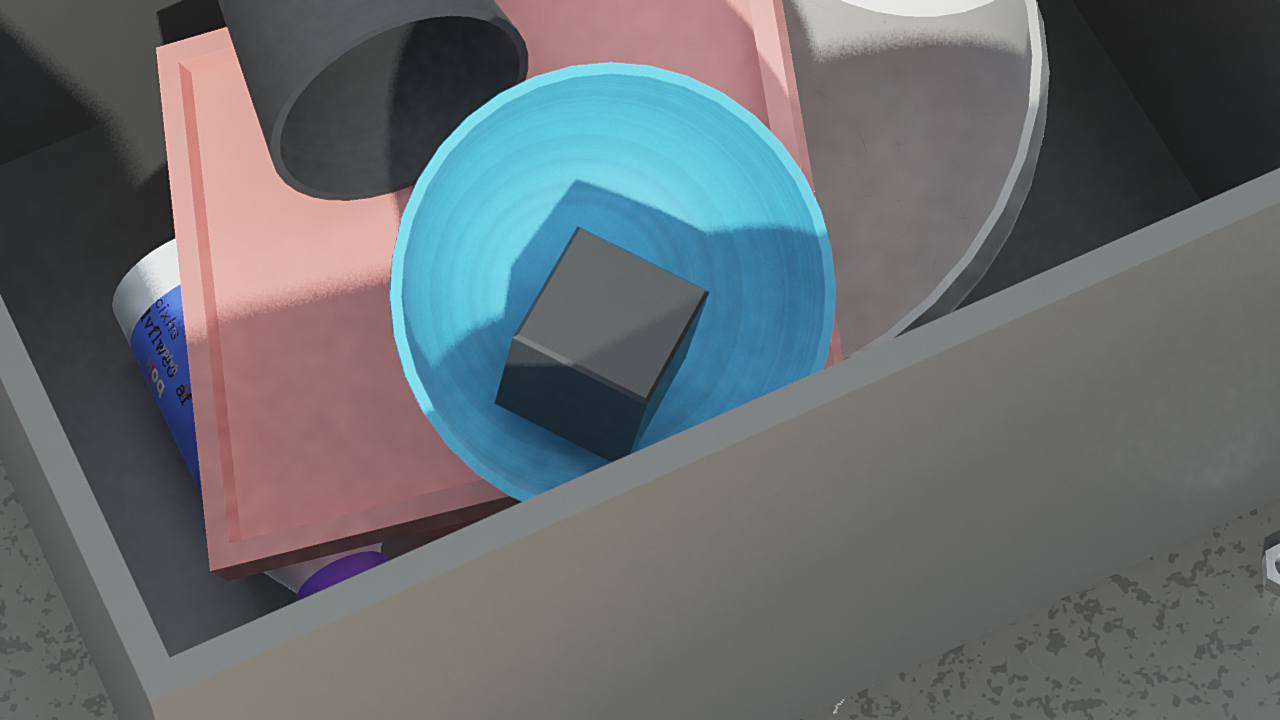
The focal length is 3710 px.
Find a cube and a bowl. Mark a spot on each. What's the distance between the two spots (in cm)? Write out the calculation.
Cube: pixel (600, 346), depth ≈ 101.5 cm
Bowl: pixel (634, 193), depth ≈ 107.2 cm
Difference in the image plane ≈ 4.5 cm
Depth difference = 107.2 − 101.5 = 5.7 cm
Straight-line distance = √(difference in the image plane² + depth difference²) = √(4.5² + 5.7²) = 7.3 cm
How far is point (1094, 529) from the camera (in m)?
1.12
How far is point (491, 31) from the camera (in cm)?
111.0
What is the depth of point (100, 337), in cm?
120.3
